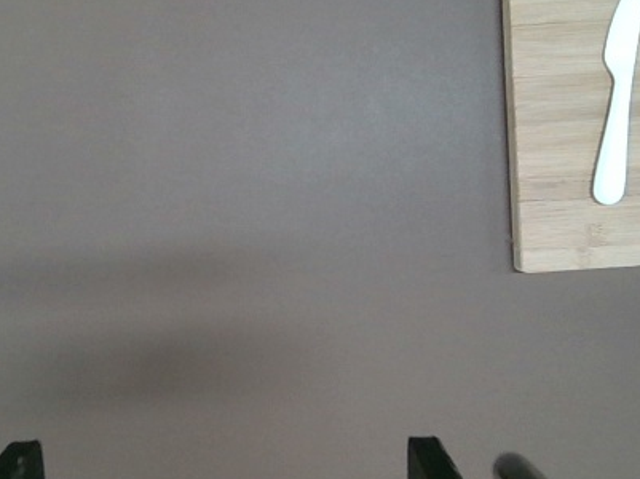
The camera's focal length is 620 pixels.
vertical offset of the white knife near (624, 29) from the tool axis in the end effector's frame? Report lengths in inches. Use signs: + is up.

6.6

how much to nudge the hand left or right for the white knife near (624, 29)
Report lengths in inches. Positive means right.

11.0

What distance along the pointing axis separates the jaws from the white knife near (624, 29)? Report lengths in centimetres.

30.8

